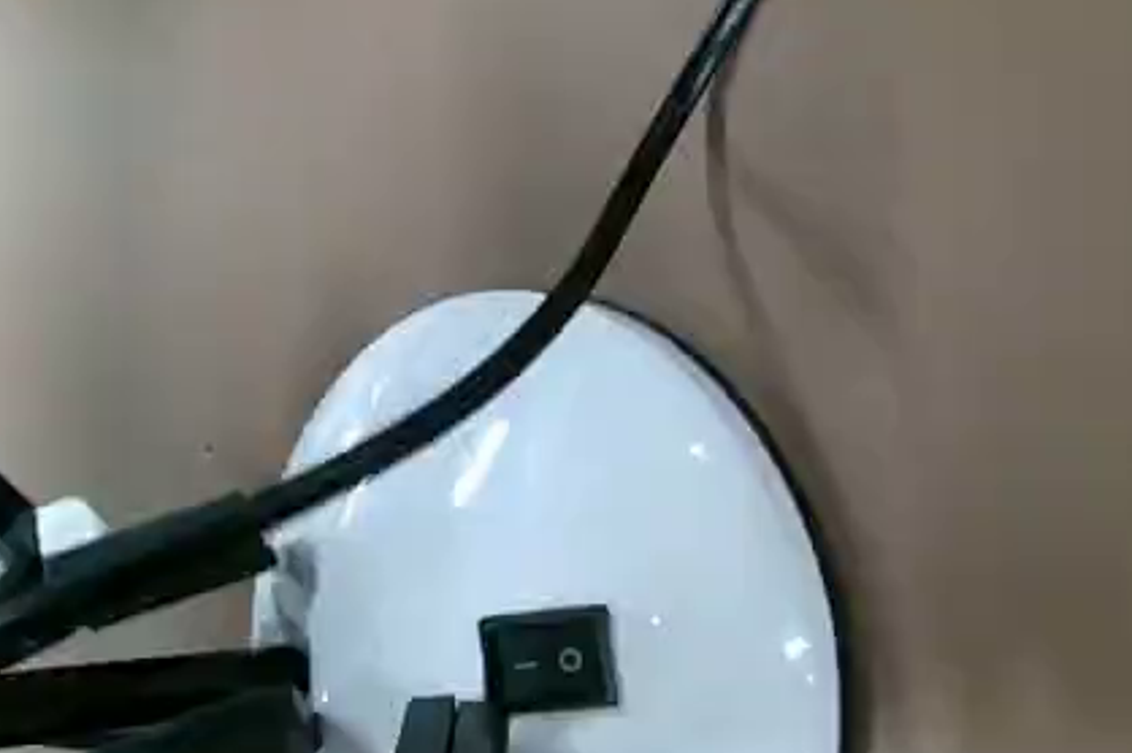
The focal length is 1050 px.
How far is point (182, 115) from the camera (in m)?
0.30
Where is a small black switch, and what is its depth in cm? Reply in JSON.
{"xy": [548, 659], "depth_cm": 17.8}
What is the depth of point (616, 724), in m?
0.17
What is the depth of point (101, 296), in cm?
32.7
